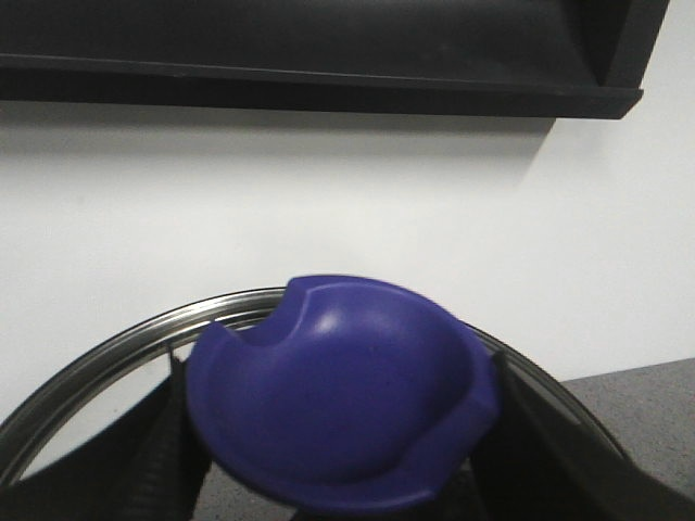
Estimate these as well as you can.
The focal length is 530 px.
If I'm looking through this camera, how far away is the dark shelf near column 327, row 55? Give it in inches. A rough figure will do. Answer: Roughly 13 inches.
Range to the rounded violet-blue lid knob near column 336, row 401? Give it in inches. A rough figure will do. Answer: Roughly 4 inches.
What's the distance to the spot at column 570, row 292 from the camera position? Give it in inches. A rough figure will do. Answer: Roughly 21 inches.
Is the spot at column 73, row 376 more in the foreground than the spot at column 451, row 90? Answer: Yes.
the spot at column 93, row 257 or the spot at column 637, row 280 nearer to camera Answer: The spot at column 93, row 257.
